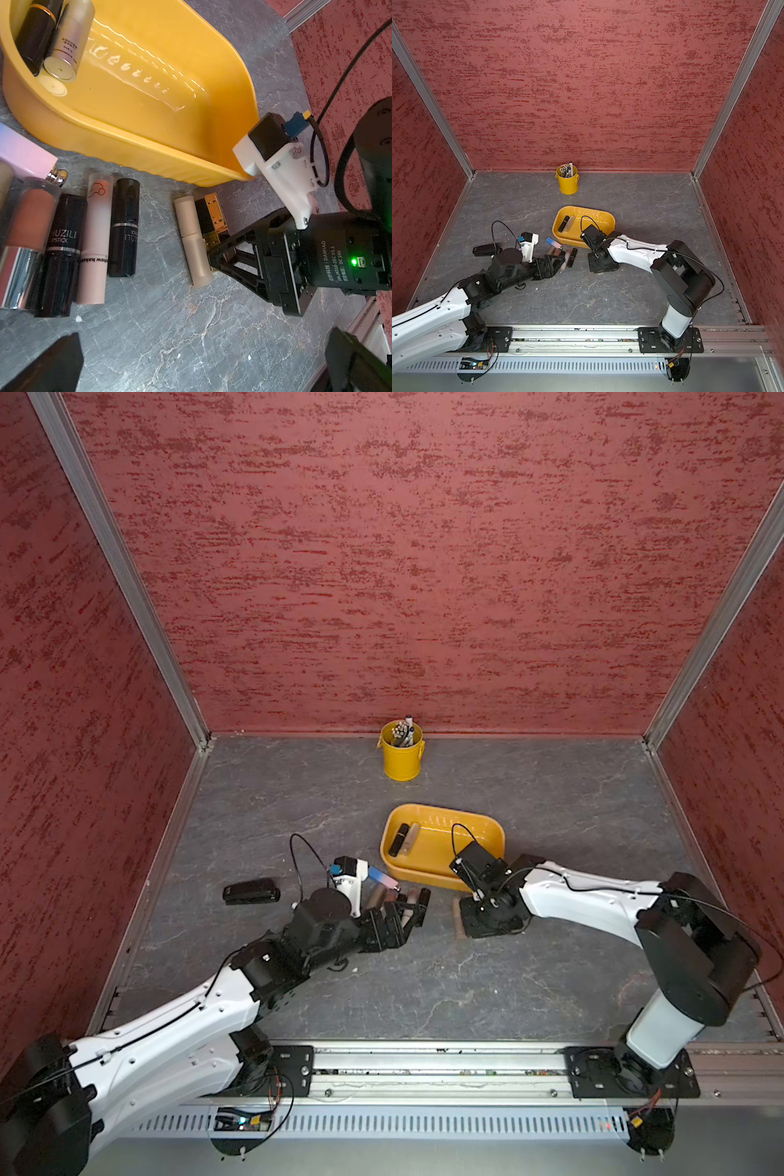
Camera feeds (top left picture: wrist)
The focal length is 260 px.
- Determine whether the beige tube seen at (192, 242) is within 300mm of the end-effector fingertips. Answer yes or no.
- Yes
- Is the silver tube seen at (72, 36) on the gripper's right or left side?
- Should be left.
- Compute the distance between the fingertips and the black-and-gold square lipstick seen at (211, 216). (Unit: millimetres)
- approx 181mm
